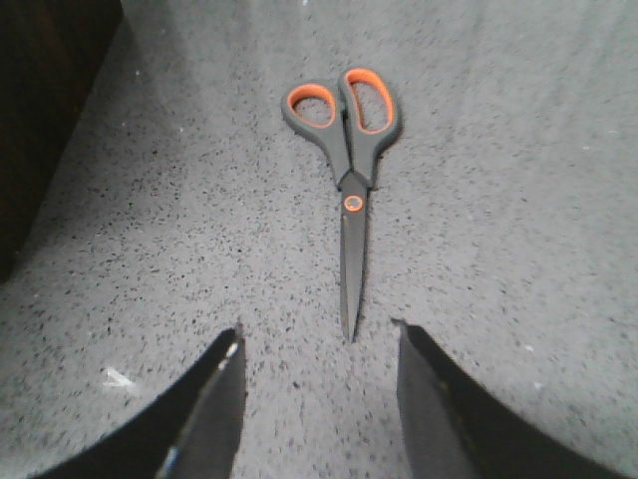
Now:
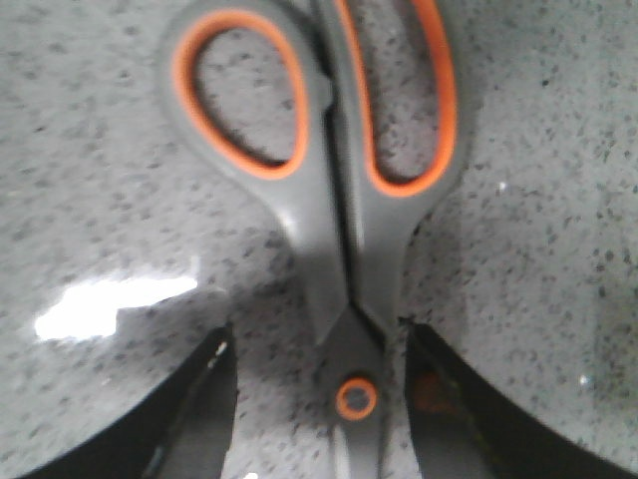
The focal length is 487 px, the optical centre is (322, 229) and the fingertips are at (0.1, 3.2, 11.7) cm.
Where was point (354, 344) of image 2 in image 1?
[353, 183]
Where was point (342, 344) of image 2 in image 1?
[347, 183]
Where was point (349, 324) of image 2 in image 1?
[350, 176]
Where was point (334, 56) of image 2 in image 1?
[346, 97]
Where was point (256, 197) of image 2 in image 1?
[314, 136]
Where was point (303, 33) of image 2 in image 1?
[334, 92]
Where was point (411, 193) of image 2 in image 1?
[376, 132]
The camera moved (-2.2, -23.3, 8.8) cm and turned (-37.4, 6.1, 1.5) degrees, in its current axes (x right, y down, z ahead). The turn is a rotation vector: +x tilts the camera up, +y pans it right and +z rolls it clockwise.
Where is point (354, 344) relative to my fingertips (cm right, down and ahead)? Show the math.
In image 1: (353, 183)
Lens distortion: small
Corrected for the turn = (353, 183) rotated by (37.4, -6.1, -1.5) degrees = (294, -222)
Parallax in y = -222 - 344 = -566 px
Pixels from centre = -222 - 229 = -451 px
Depth = (focal length × move down - pixels from centre × move ahead) / parallax = (487 × (-23.3) - (-451) × 8.8) / (-566) = (-11347.1 - (-3968.8)) / (-566) = -7378.3 / (-566) = 13.0 cm
Right of the camera = (x - centre x) × depth / focal length = (354 - 322) × 13.0 / 487 = 0.9 cm
Down from the camera = (y - centre y) × depth / focal length = (344 - 229) × 13.0 / 487 = 3.1 cm
Offset = (right, down, depth) - fingertips = (0.9, 3.1, 13.0) - (0.1, 3.2, 11.7) = (0.8, -0.1, 1.3) cm
Between the fingers? maybe
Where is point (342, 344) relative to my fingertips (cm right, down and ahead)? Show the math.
In image 1: (347, 183)
Lens distortion: small
Corrected for the turn = (347, 183) rotated by (37.4, -6.1, -1.5) degrees = (286, -223)
Parallax in y = -223 - 344 = -567 px
Pixels from centre = -223 - 229 = -452 px
Depth = (focal length × move down - pixels from centre × move ahead) / parallax = (487 × (-23.3) - (-452) × 8.8) / (-567) = (-11347.1 - (-3977.6)) / (-567) = -7369.5 / (-567) = 13.0 cm
Right of the camera = (x - centre x) × depth / focal length = (342 - 322) × 13.0 / 487 = 0.5 cm
Down from the camera = (y - centre y) × depth / focal length = (344 - 229) × 13.0 / 487 = 3.1 cm
Offset = (right, down, depth) - fingertips = (0.5, 3.1, 13.0) - (0.1, 3.2, 11.7) = (0.4, -0.1, 1.3) cm
Between the fingers? maybe
